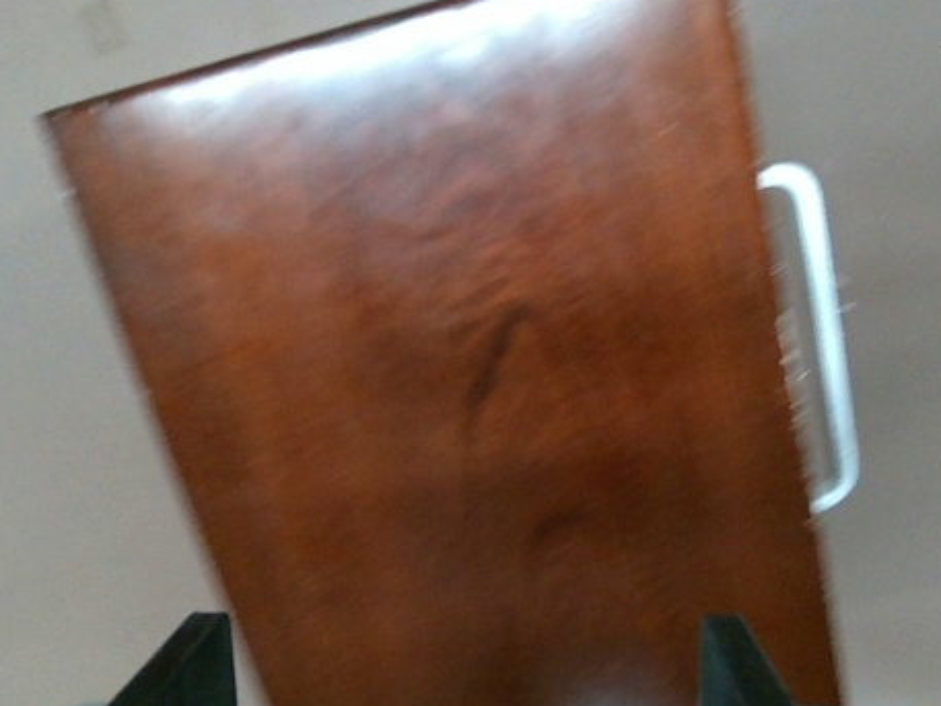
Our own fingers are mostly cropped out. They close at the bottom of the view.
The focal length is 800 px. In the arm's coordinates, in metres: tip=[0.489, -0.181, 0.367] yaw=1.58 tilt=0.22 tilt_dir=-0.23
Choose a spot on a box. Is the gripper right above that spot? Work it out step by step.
Box: at (458, 385)
Spot straight below the gripper: (479, 405)
Gap right in the image ≈ -0.009 m
Gap up in the image ≈ 0.008 m
Image right, in the arm's axes = (cos(yaw), sin(yaw)) = (cos(1.58), sin(1.58)) = (-0.009, 1.000)
Image up, in the arm's axes = (-sin(yaw), cos(yaw)) = (-1.000, -0.009)
Move = gap right × image right + gap up × image up = -0.009 × (-0.009, 1.000) + 0.008 × (-1.000, -0.009) = (-0.008, -0.009) m
Target = tip + move = (0.489, -0.181) + (-0.008, -0.009) = (0.481, -0.190) m
Distance to move = √((-0.008)² + (-0.009)²) = 0.012 m
Lined up (within 0.02 m)? 0.012 < 0.02, so yes
